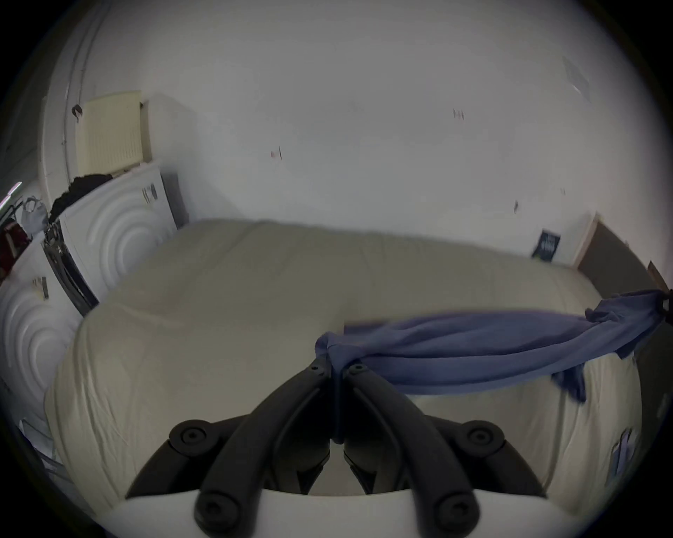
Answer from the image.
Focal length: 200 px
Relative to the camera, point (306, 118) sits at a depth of 56.4 cm.
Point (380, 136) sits 56.4 cm from the camera.
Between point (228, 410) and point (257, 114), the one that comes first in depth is point (228, 410).
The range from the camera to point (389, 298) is 40.0 cm.
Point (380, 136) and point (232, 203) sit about 70.5 cm from each other.
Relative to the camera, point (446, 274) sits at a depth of 46.6 cm.
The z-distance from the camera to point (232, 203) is 82.6 cm.
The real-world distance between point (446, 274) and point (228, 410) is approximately 54.3 cm.
